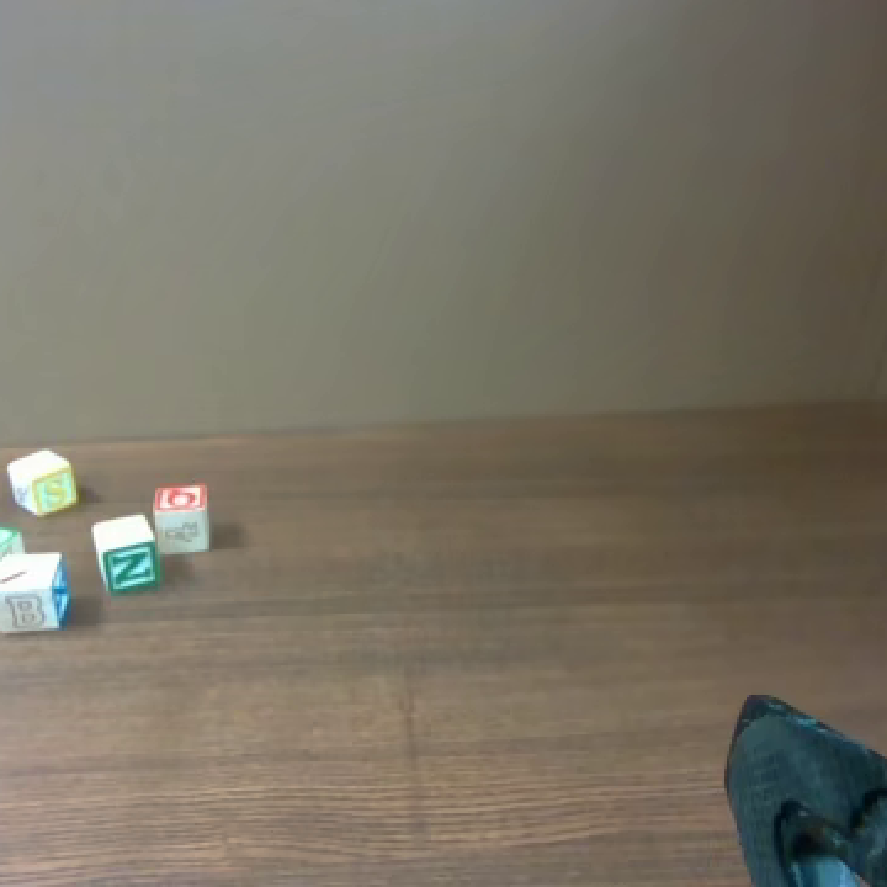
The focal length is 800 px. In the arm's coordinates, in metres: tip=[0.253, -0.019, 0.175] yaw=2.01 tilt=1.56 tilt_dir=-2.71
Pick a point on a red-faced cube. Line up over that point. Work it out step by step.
Red-faced cube: at (181, 501)
Spot straight below the gripper: below the picture
Offset right in the picture ≈ -0.101 m
Offset up in the picture ≈ 0.346 m
Picture right, in the arm's axes = (cos(yaw), sin(yaw)) = (cos(2.01), sin(2.01)) = (-0.425, 0.905)
Picture up, in the arm's axes = (-sin(yaw), cos(yaw)) = (-0.905, -0.425)
Move = offset right × picture right + offset up × picture up = -0.101 × (-0.425, 0.905) + 0.346 × (-0.905, -0.425) = (-0.270, -0.238) m
Target = tip + move = (0.253, -0.019) + (-0.270, -0.238) = (-0.017, -0.257) m
Length of the move = √((-0.270)² + (-0.238)²) = 0.360 m
Lined up before the move (within 0.02 m)? 0.360 ≥ 0.02, so no
